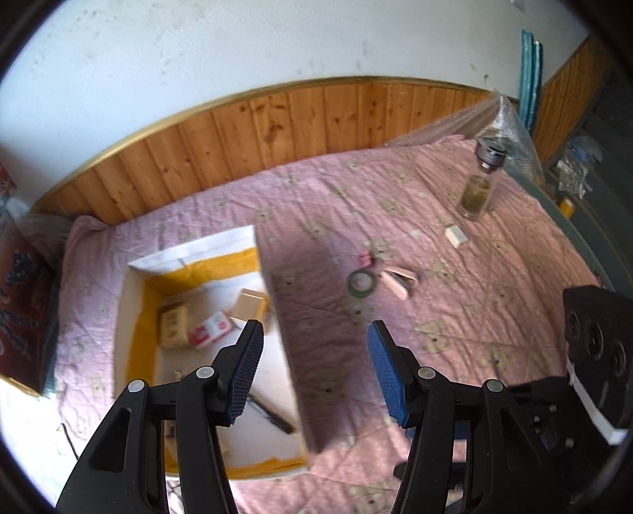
<question>Give an estimate of the distance between pixel (186, 150) and pixel (230, 76). I need it in cm. Number only.</question>
<answer>21.2</answer>
<question>distance camera pixel (319, 187)
I need it in cm. Number only.</question>
<answer>55.7</answer>
<question>I'd like the distance from the camera to pixel (397, 304). I need it in cm. Number only.</question>
<answer>37.0</answer>
<question>What's the distance from my viewpoint to pixel (299, 79), in cm? Number only.</question>
<answer>46.2</answer>
